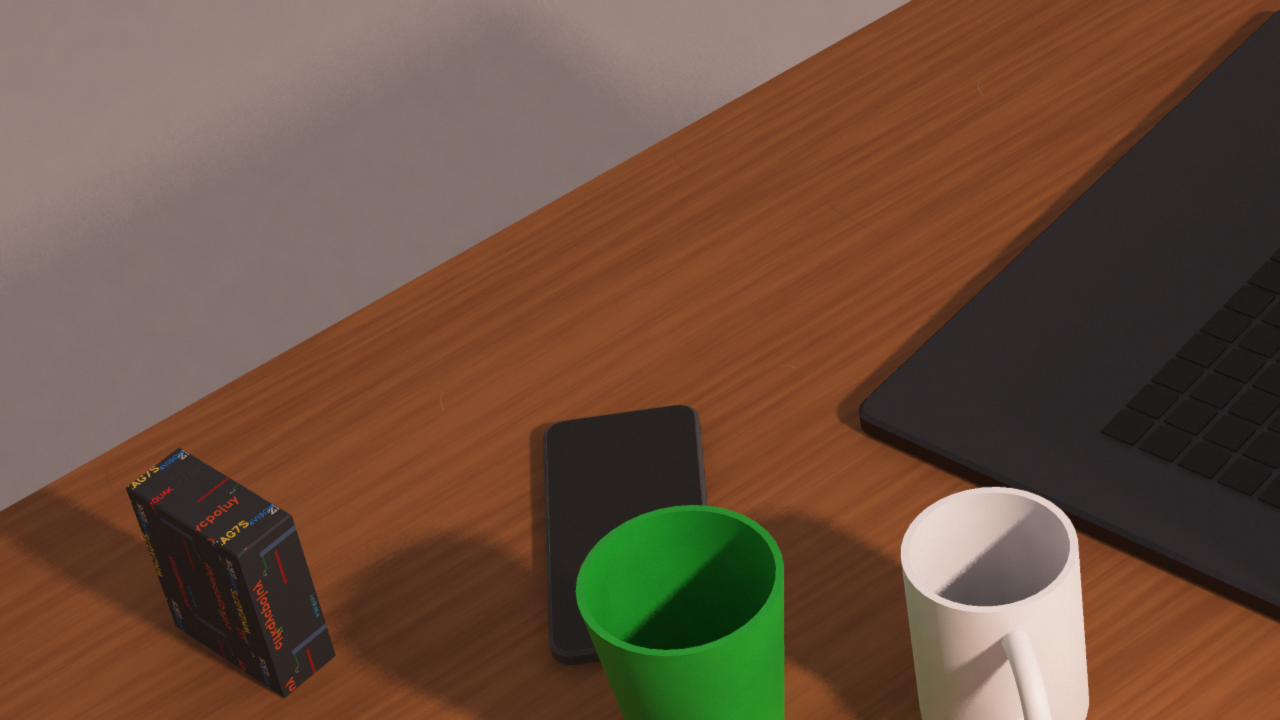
<question>Let me know the depth of pixel (1274, 335). (Unit: m)</question>
<answer>1.25</answer>
<question>Where along the depth axis is the box @ (232, 571), counting from the camera in m?</question>
<answer>1.15</answer>
<question>Check: pixel (716, 453) nearer than 2 m to camera?</question>
<answer>Yes.</answer>
<question>What's the distance from my viewpoint to pixel (562, 583) in m?</question>
<answer>1.21</answer>
<question>Compute the depth of pixel (709, 536) in camera coordinates. (Unit: m)</question>
<answer>1.10</answer>
<question>Depth to pixel (317, 460), please. (Unit: m)</question>
<answer>1.30</answer>
<question>Depth of pixel (625, 259) from the viewer in m?</question>
<answer>1.38</answer>
<question>Range to pixel (1094, 351) in m?</question>
<answer>1.26</answer>
